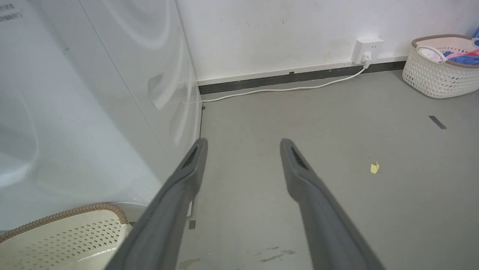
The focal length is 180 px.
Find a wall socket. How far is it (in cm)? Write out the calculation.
Pixel: (366, 45)
Edges: (353, 51), (382, 50)
Apparent size = sqrt((382 - 353)**2 + (51 - 50)**2) = 29 px
Actual size ~ 11.7 cm
Depth = focal length * actual size / apparent size = 180 * 11.7 / 29 = 72.6 cm
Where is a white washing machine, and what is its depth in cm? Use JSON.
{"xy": [100, 99], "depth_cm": 18.9}
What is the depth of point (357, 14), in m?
0.640
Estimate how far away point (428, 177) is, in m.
0.465
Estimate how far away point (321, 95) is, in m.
0.732
